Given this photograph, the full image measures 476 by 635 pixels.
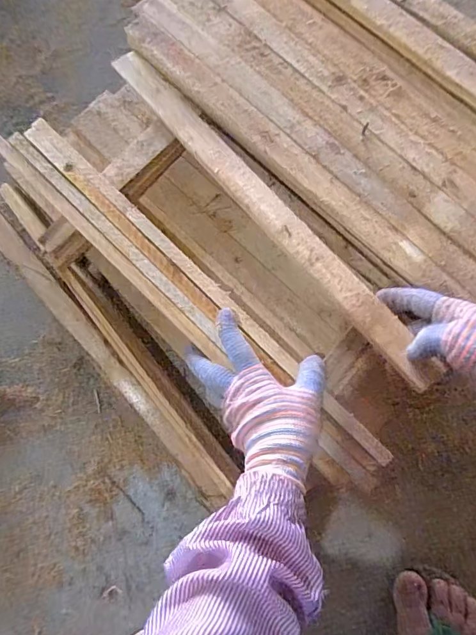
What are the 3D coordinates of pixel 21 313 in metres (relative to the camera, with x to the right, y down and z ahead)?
(-0.277, -0.005, 0.572)

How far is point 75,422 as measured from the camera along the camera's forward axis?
0.540m

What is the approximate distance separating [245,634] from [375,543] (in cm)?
28.4

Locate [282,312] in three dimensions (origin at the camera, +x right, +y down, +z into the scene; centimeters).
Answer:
(5.0, -0.6, 50.0)

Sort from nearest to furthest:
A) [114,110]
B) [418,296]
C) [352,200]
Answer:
[418,296]
[352,200]
[114,110]

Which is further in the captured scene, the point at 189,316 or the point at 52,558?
the point at 52,558

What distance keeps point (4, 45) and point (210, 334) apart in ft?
2.009

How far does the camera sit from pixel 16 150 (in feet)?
1.599

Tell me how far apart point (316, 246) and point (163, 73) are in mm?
281

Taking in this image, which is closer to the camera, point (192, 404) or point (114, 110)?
point (192, 404)

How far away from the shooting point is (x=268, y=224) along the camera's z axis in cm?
45.9

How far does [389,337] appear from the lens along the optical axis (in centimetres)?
42.3

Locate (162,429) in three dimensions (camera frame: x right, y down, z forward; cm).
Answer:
(-8.5, 12.6, 50.2)

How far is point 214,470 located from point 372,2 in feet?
1.853

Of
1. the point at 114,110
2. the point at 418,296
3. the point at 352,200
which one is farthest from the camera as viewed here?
the point at 114,110

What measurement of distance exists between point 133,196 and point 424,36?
0.385 meters

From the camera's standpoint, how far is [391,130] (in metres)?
0.485

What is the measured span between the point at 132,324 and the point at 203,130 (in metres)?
0.235

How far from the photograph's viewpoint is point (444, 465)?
0.523 metres

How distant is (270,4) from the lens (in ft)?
1.748

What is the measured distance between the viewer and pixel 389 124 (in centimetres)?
48.7

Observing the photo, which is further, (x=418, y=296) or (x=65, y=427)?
(x=65, y=427)

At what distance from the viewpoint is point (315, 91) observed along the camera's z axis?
50.0cm
